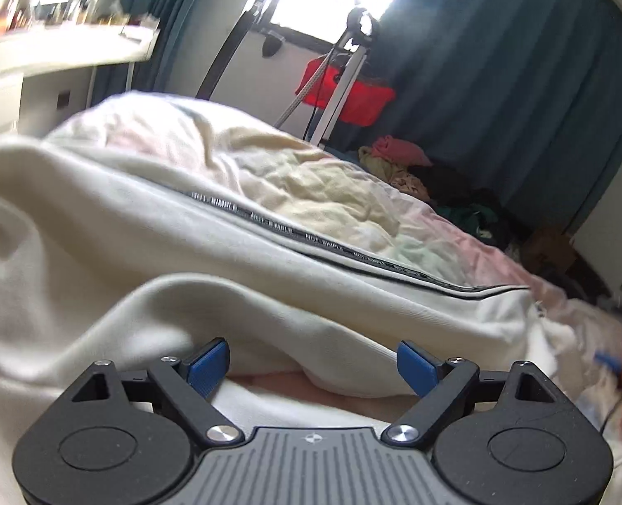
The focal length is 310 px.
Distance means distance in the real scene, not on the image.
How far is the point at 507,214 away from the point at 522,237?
0.18 metres

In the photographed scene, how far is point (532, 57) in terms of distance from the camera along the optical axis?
1118 mm

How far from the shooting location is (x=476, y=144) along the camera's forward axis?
145.7 centimetres

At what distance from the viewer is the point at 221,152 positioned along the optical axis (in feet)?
1.27

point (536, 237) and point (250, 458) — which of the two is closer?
point (250, 458)

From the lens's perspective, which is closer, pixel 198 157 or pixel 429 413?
pixel 429 413

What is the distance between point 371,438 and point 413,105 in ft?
5.63

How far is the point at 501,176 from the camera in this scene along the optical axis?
58.40 inches

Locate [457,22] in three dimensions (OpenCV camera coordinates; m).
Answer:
(0.772, -1.248, 1.161)

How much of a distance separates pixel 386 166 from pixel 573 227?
1.45 metres

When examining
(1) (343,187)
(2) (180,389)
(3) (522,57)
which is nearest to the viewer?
(2) (180,389)

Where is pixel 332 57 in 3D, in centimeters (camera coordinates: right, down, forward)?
(7.9, -77.2, 103.4)

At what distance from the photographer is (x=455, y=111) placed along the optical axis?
1416 mm

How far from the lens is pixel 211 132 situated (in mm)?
400

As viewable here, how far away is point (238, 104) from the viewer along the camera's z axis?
1.71 m

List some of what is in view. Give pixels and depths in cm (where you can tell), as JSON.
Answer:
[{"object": "cream garment", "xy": [154, 247]}, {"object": "bed", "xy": [332, 189], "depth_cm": 46.5}, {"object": "printed black band", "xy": [352, 255]}]

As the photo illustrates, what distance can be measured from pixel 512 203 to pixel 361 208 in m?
1.58

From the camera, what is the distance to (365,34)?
85.3cm
